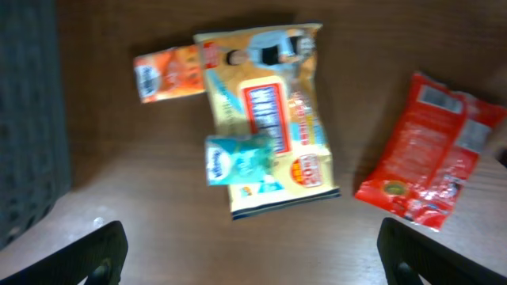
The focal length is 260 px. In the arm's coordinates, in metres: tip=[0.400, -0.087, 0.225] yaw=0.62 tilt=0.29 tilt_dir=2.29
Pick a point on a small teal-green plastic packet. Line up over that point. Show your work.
Small teal-green plastic packet: at (240, 155)
Spot straight below the gripper: (258, 147)
Offset right in the picture ≈ -0.019 m
Offset up in the picture ≈ -0.009 m
Picture right, in the arm's axes = (cos(yaw), sin(yaw)) = (cos(0.62), sin(0.62)) = (0.814, 0.581)
Picture up, in the arm's axes = (-sin(yaw), cos(yaw)) = (-0.581, 0.814)
Move = offset right · picture right + offset up · picture up = -0.019 · (0.814, 0.581) + (-0.009) · (-0.581, 0.814) = (-0.010, -0.018) m
Goal = tip + move = (0.400, -0.087) + (-0.010, -0.018) = (0.390, -0.105) m
Length of the move = √((-0.010)² + (-0.018)²) = 0.021 m
Lined up already (within 0.02 m)? 0.021 ≥ 0.02, so no
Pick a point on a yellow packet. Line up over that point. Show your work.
Yellow packet: at (259, 59)
Spot straight below the gripper: (258, 147)
Offset right in the picture ≈ 0.000 m
Offset up in the picture ≈ 0.091 m
Picture right, in the arm's axes = (cos(yaw), sin(yaw)) = (cos(0.62), sin(0.62)) = (0.814, 0.581)
Picture up, in the arm's axes = (-sin(yaw), cos(yaw)) = (-0.581, 0.814)
Move = offset right · picture right + offset up · picture up = 0.000 · (0.814, 0.581) + 0.091 · (-0.581, 0.814) = (-0.053, 0.074) m
Goal = tip + move = (0.400, -0.087) + (-0.053, 0.074) = (0.347, -0.013) m
Length of the move = √((-0.053)² + 0.074²) = 0.091 m
Lined up already (within 0.02 m)? 0.091 ≥ 0.02, so no
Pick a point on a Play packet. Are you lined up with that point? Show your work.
Play packet: at (414, 184)
Spot straight below the gripper: (258, 147)
Offset right in the picture ≈ 0.190 m
Offset up in the picture ≈ -0.049 m
Picture right, in the arm's axes = (cos(yaw), sin(yaw)) = (cos(0.62), sin(0.62)) = (0.814, 0.581)
Picture up, in the arm's axes = (-sin(yaw), cos(yaw)) = (-0.581, 0.814)
Move = offset right · picture right + offset up · picture up = 0.190 · (0.814, 0.581) + (-0.049) · (-0.581, 0.814) = (0.183, 0.071) m
Goal = tip + move = (0.400, -0.087) + (0.183, 0.071) = (0.583, -0.016) m
Length of the move = √(0.183² + 0.071²) = 0.196 m
Lined up (within 0.02 m)? 0.196 ≥ 0.02, so no
